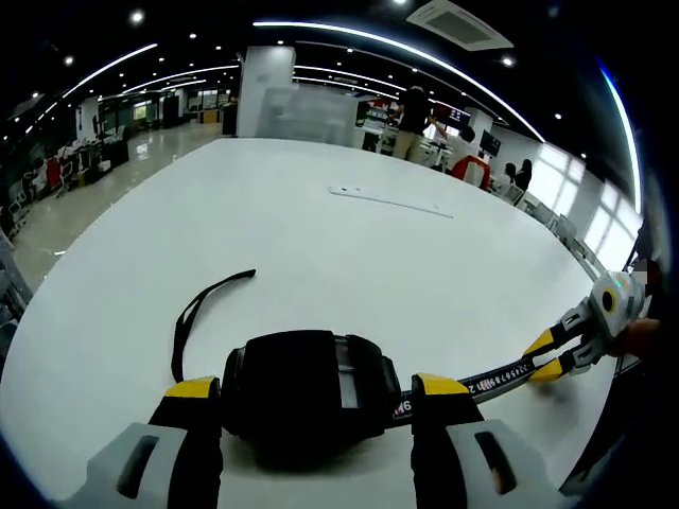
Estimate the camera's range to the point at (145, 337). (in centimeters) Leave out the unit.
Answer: 14.2
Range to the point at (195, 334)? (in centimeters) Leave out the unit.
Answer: 15.8
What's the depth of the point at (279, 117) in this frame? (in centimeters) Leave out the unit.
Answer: 87.5
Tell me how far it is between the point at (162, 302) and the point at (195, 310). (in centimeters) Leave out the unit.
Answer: 4.4
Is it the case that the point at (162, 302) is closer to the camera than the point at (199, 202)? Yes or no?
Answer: yes
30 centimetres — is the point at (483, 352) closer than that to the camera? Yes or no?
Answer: yes
